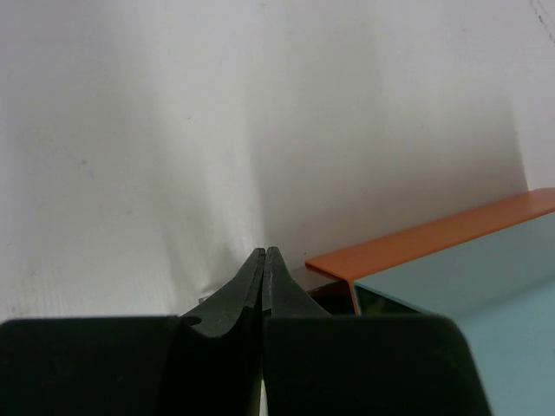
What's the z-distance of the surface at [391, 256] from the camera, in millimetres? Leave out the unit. 200
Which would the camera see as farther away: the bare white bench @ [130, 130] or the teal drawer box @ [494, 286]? bare white bench
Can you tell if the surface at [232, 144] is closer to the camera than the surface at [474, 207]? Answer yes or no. Yes.
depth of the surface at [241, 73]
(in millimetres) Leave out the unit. 240
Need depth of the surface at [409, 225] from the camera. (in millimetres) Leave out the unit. 275
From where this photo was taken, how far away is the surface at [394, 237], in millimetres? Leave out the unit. 252
